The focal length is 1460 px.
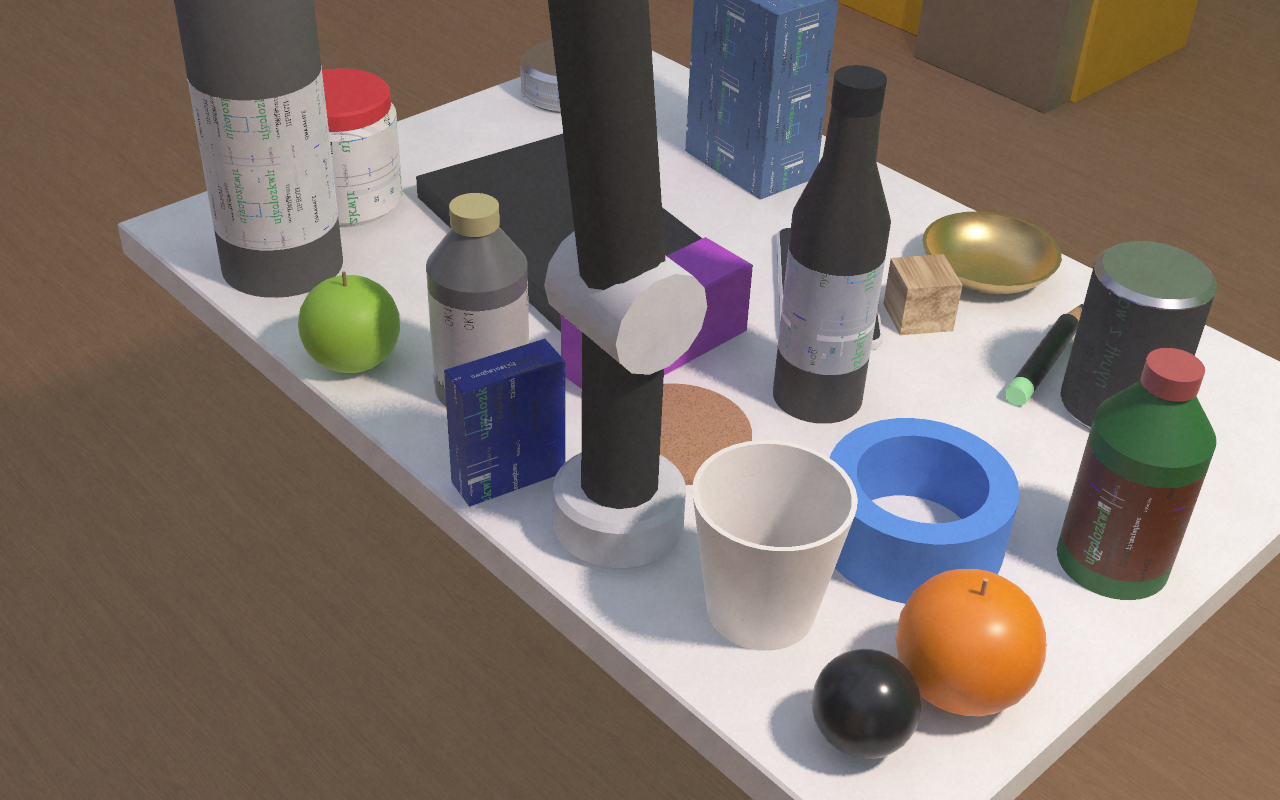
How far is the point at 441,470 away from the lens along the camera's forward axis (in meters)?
0.906

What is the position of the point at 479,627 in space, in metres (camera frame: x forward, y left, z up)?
(1.653, 0.181, -0.257)

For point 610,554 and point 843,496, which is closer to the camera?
point 843,496

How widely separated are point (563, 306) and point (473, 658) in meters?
0.925

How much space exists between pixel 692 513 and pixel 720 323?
0.172 m

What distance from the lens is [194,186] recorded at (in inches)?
94.05

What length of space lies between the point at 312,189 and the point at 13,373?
3.825 ft

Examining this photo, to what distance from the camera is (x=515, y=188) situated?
1137 mm

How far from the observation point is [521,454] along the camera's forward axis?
0.878m

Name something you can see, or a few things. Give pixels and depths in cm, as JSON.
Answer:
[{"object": "ball", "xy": [866, 703], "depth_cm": 71.0}, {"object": "marker", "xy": [1043, 358], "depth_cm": 99.1}]

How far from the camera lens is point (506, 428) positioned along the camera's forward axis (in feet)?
2.819

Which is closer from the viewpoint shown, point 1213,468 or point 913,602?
point 913,602

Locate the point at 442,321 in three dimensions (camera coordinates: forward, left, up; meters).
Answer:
(0.911, 0.123, 0.049)

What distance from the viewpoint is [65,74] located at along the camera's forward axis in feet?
8.814

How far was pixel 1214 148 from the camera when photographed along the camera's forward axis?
2.599 meters

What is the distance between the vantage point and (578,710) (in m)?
1.564

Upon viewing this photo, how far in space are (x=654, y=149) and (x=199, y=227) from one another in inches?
21.31

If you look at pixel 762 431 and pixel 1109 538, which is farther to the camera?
pixel 762 431
